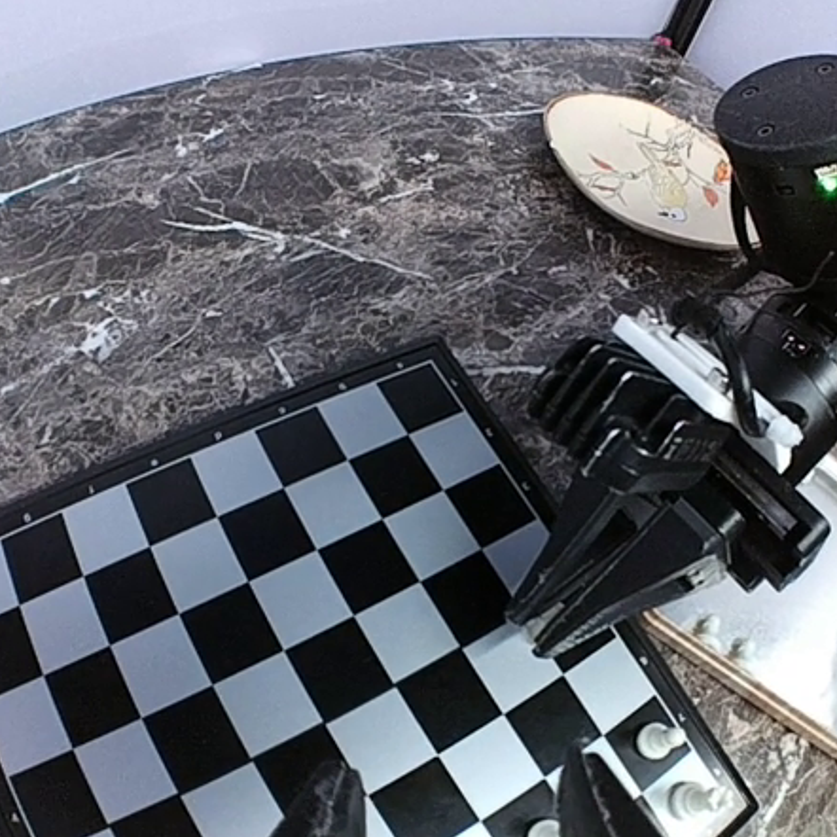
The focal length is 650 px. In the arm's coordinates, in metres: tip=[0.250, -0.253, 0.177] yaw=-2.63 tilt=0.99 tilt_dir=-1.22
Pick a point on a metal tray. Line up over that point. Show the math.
Metal tray: pixel (811, 648)
Spot straight below the gripper: (364, 796)
Gap right in the picture ≈ 0.236 m
Gap up in the picture ≈ 0.059 m
Picture right, in the arm's axes = (cos(yaw), sin(yaw)) = (cos(-2.63), sin(-2.63)) = (-0.872, -0.490)
Picture up, in the arm's axes = (-sin(yaw), cos(yaw)) = (0.490, -0.872)
Move = gap right × picture right + gap up × picture up = 0.236 × (-0.872, -0.490) + 0.059 × (0.490, -0.872) = (-0.177, -0.167) m
New position = tip + move = (0.250, -0.253) + (-0.177, -0.167) = (0.073, -0.420) m
Distance to move = √((-0.177)² + (-0.167)²) = 0.243 m
Lined up before the move (within 0.02 m)? 0.243 ≥ 0.02, so no
